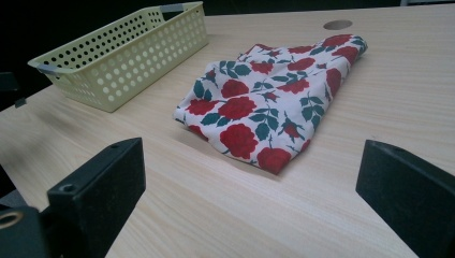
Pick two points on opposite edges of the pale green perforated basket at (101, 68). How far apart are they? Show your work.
Real size ~ 30.6 cm
Opposite edges: (61, 90), (204, 24)
Size in pixels = sqrt((204 - 61)**2 + (90 - 24)**2) = 157 px
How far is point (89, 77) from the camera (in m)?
0.34
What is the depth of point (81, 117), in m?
0.40
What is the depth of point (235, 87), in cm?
29.4
